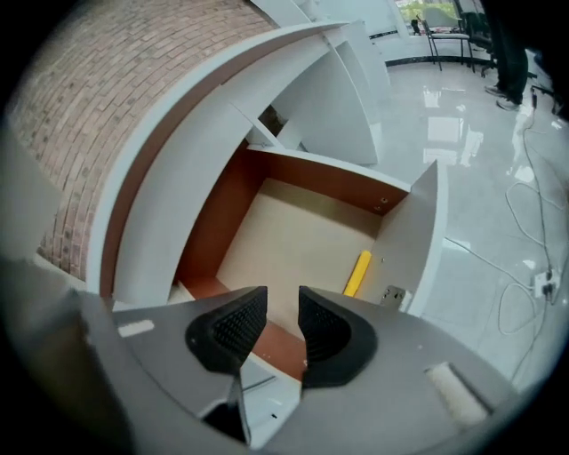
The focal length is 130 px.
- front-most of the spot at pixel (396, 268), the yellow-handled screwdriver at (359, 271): The spot at pixel (396, 268)
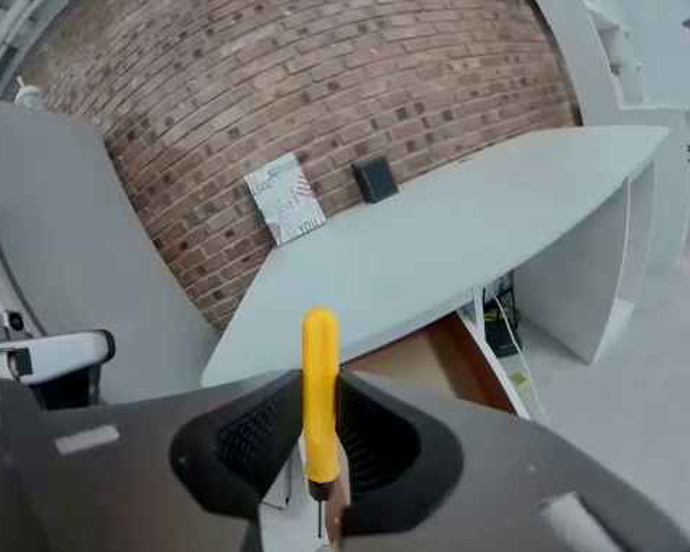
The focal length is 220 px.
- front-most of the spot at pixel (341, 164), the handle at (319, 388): The handle at (319, 388)
